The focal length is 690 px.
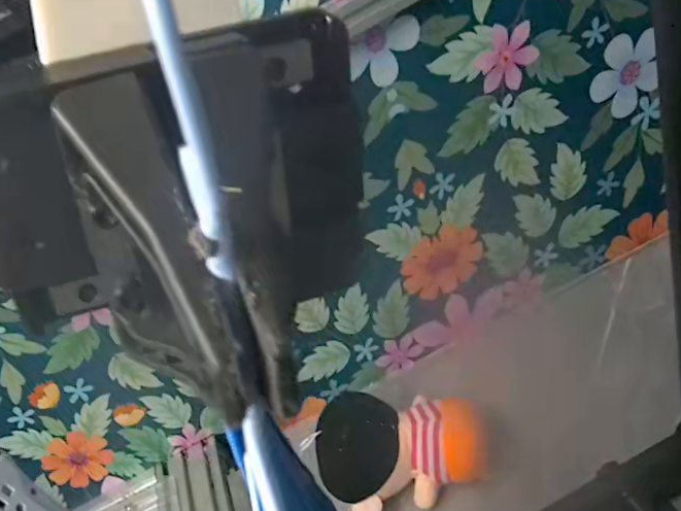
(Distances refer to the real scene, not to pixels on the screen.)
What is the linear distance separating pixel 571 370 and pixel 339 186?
657 mm

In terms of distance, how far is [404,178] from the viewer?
806mm

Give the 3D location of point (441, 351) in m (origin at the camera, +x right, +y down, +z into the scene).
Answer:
(0.121, 0.117, 0.875)

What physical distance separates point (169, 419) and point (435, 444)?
0.363 meters

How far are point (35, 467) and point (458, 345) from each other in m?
0.552

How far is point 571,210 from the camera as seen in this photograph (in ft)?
2.955

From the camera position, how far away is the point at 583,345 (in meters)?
0.808

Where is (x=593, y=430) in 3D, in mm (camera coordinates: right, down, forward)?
(251, 169, 720)

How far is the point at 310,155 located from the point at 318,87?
0.016 m

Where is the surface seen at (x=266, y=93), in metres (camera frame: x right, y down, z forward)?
(-0.019, -0.035, 0.171)

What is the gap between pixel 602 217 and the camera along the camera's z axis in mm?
920

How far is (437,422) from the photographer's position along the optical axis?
69.0cm

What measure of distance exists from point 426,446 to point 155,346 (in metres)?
0.540

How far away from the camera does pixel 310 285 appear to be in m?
0.202

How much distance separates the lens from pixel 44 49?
0.539 ft

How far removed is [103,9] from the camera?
0.158 m

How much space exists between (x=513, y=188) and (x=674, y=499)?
0.368m

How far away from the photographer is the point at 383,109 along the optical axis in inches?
29.93
